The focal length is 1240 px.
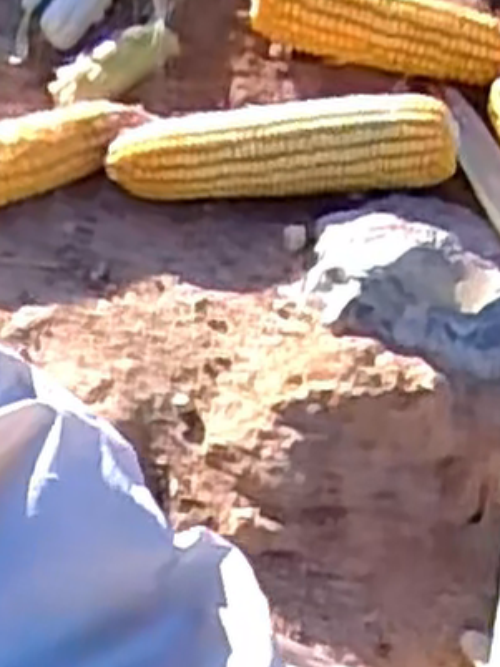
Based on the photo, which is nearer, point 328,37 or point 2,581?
point 2,581

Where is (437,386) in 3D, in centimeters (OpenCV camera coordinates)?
(9.4, 2.7, 61.1)

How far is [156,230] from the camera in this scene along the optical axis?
0.71m

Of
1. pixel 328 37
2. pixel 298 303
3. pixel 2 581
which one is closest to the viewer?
pixel 2 581

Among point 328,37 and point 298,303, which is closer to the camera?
point 298,303

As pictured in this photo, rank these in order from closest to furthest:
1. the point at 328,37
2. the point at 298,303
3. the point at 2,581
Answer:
the point at 2,581
the point at 298,303
the point at 328,37

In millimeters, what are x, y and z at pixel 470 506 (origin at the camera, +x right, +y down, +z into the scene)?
(112, 88, 619)

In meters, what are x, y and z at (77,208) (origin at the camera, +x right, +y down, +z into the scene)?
(-0.098, -0.071, 0.717)

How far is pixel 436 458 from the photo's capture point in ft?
2.00

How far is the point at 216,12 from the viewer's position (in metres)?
0.80

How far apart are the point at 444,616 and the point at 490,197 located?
0.27m

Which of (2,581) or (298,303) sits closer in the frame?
(2,581)

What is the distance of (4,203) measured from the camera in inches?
27.83

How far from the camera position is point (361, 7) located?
2.473 feet

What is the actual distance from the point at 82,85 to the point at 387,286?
0.24m

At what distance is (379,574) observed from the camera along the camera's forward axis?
0.60 metres

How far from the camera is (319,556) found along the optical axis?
60.4cm

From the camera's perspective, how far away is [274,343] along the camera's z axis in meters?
0.65

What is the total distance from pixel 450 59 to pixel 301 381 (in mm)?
267

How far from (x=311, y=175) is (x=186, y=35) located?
178 millimetres

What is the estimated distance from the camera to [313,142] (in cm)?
68.5

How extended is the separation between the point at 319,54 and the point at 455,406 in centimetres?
26.9
